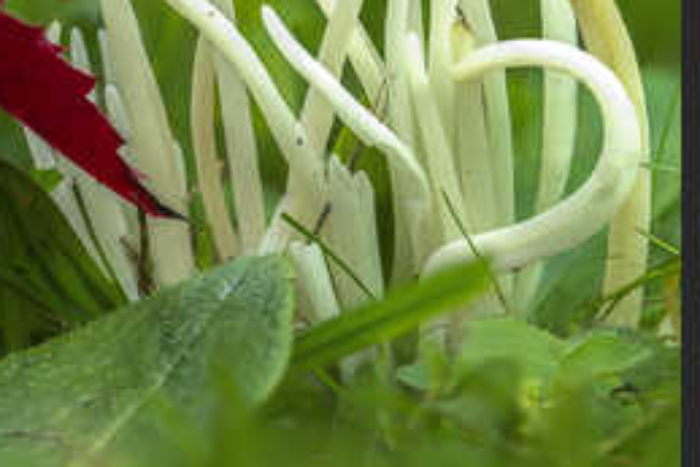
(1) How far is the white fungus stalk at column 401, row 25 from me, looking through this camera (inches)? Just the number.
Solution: 10.7
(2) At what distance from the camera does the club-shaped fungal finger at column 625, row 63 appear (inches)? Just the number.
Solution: 10.9
